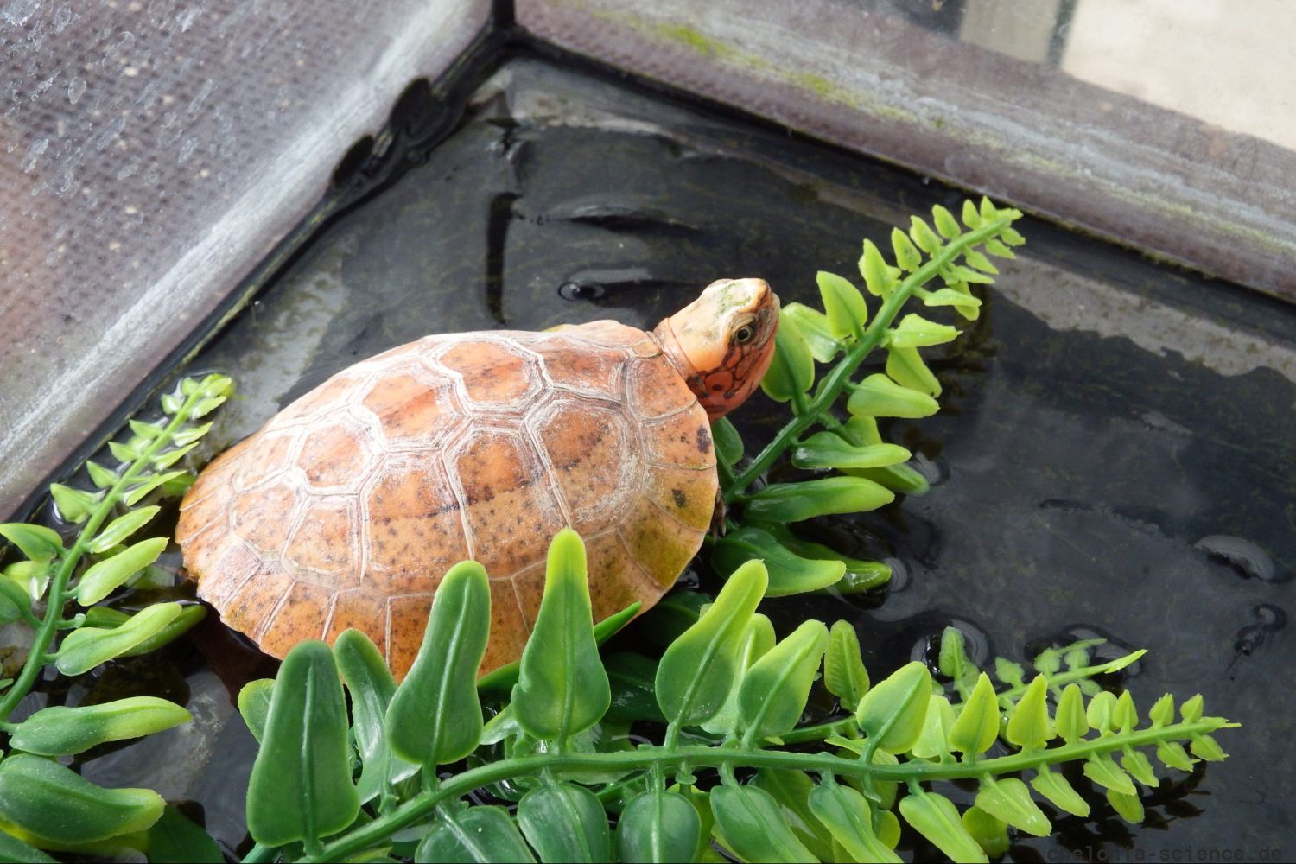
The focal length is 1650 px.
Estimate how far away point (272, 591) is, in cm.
39.6
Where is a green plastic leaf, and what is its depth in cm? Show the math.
Position in the image: (562, 653)
Endpoints: (554, 739), (569, 529)
Size in pixels = sqrt((569 - 554)**2 + (739 - 529)**2) = 211 px
Physical size ~ 4.1 cm
Depth = focal length * physical size / size in pixels = 1650 * 4.1 / 211 = 32.1 cm
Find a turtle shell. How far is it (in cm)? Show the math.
Position in the image: (456, 488)
Endpoints: (184, 555), (709, 430)
Size in pixels = sqrt((709 - 184)**2 + (555 - 430)**2) = 540 px
Physical size ~ 13.1 cm
Depth = focal length * physical size / size in pixels = 1650 * 13.1 / 540 = 40.0 cm
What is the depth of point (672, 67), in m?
0.567
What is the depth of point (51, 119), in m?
0.457
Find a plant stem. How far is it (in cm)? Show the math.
Position in the image: (860, 354)
Endpoints: (725, 501), (1002, 217)
Size in pixels = sqrt((1002 - 725)**2 + (501 - 217)**2) = 397 px
Physical size ~ 10.6 cm
Depth = focal length * physical size / size in pixels = 1650 * 10.6 / 397 = 44.1 cm
